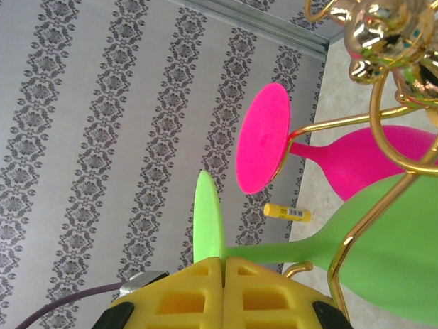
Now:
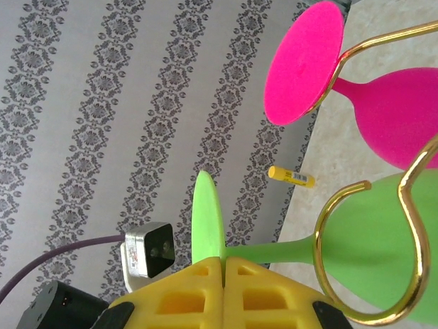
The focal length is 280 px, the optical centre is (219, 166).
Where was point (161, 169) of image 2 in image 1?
[159, 213]
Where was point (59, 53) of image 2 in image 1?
[58, 111]
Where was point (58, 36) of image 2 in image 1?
[56, 96]
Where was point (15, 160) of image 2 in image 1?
[16, 215]
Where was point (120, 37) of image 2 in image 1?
[114, 91]
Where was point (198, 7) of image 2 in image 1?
[186, 58]
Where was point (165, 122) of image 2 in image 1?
[161, 167]
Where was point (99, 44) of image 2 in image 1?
[94, 100]
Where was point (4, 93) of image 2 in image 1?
[6, 152]
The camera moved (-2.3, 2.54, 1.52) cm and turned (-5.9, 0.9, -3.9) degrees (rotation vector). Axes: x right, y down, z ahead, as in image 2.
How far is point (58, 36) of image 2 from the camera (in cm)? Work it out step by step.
In image 1: (56, 96)
Lens distortion: small
Corrected for the turn = (56, 96) rotated by (5.9, -0.9, 3.9) degrees = (51, 52)
Shift in y = 52 − 36 = 16 px
Pixels from centre = 52 − 166 = -114 px
Depth = (focal length × move down − pixels from centre × move ahead) / shift = (280 × 2.54 − (-114) × 1.52) / 16 = (711.2 − (-173.28)) / 16 = 884.48 / 16 = 55.3 cm
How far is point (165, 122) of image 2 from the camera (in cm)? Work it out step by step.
In image 1: (161, 167)
Lens distortion: small
Corrected for the turn = (161, 167) rotated by (5.9, -0.9, 3.9) degrees = (157, 134)
Shift in y = 134 − 122 = 12 px
Pixels from centre = 134 − 166 = -32 px
Depth = (focal length × move down − pixels from centre × move ahead) / shift = (280 × 2.54 − (-32) × 1.52) / 12 = (711.2 − (-48.64)) / 12 = 759.84 / 12 = 63.3 cm
